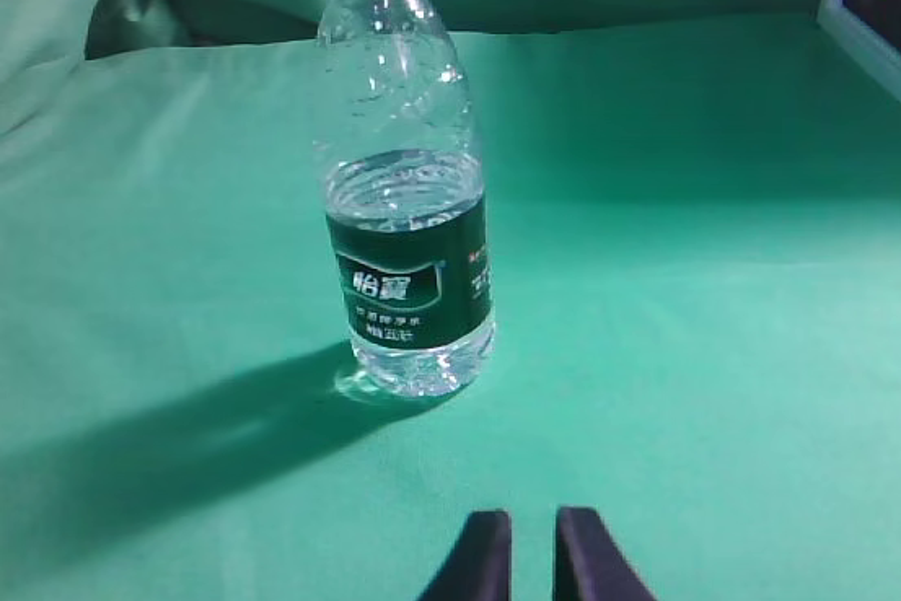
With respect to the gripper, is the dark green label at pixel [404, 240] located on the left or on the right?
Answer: Left
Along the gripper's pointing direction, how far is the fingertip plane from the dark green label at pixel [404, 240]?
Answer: 6.8 in
